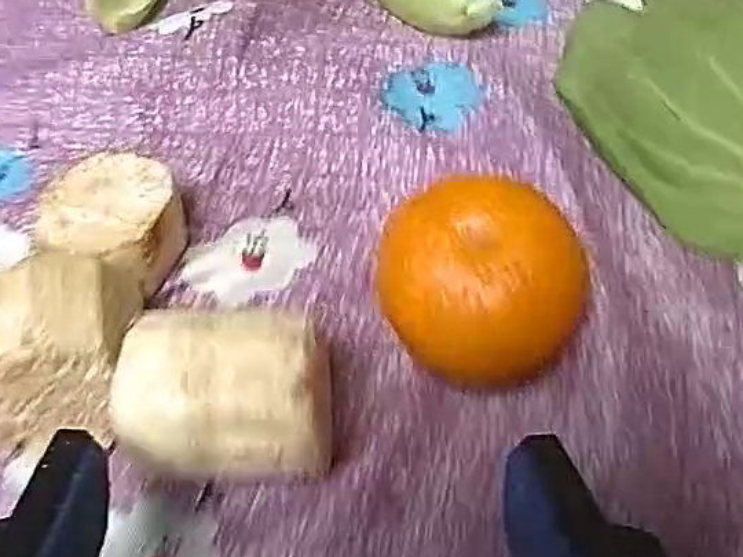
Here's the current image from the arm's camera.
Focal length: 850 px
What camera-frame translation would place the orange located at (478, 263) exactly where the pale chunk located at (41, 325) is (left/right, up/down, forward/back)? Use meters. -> Left: 0.070m, down: 0.010m and forward: 0.003m
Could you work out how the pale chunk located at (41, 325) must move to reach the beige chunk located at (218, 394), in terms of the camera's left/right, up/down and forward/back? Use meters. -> Right: 0.030m, down: 0.009m and back: 0.007m
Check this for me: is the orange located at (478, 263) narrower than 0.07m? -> Yes
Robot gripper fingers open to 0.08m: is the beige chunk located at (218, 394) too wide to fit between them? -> No
